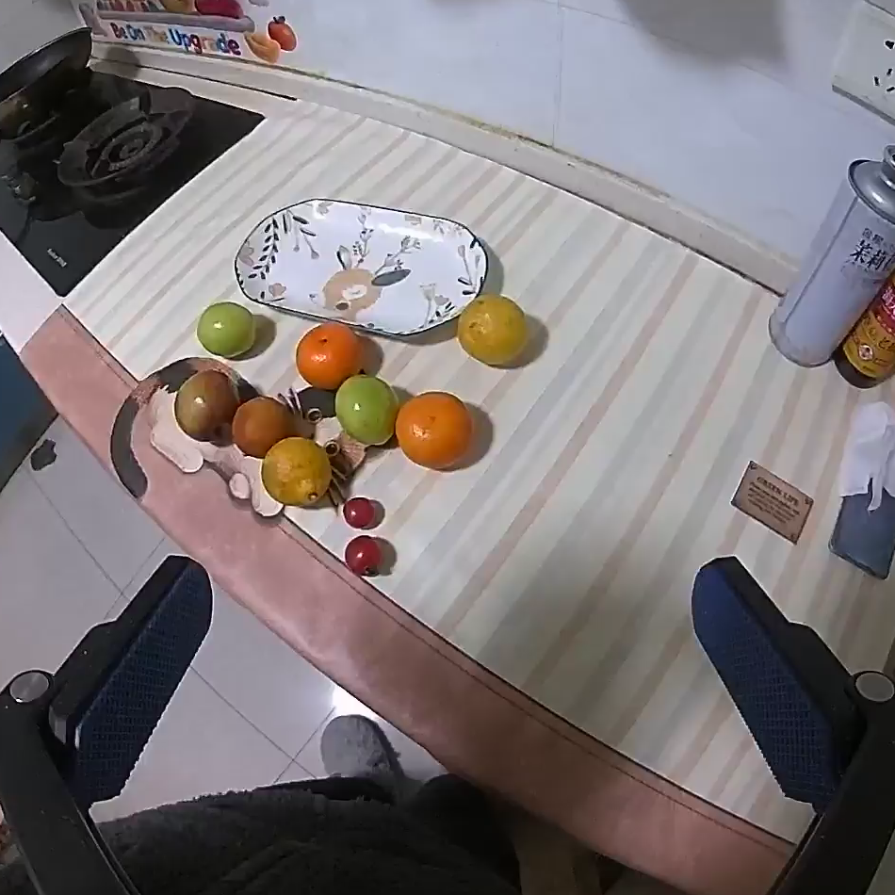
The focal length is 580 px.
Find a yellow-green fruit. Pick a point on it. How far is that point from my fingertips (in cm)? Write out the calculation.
Where the fingertips would meet: at (455, 556), depth ≈ 12.9 cm
Yellow-green fruit: at (296, 470), depth ≈ 45.6 cm
Ahead = object depth − fingertip depth = 45.6 − 12.9 = 32.7 cm
Right of the fingertips ≈ -12.5 cm
Down from the fingertips ≈ 2.4 cm
Straight-line distance = √(ahead² + right² + down²) = √(32.7² + (-12.5)² + 2.4²) = 35.1 cm
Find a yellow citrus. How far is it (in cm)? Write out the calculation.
Pixel: (492, 330)
Edges: (461, 314), (530, 348)
Span in pixels = √((530 − 461)² + (348 − 314)²) = 77 px
True span ≈ 6.9 cm
Depth = focal length × true span ÷ span in pixels = 580 × 6.9 ÷ 77 = 52.0 cm
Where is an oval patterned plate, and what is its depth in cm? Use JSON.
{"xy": [362, 264], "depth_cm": 61.4}
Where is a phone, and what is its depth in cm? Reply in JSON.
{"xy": [874, 509], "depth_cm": 42.6}
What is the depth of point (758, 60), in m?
0.39
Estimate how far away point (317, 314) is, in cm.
57.1
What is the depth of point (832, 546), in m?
0.43
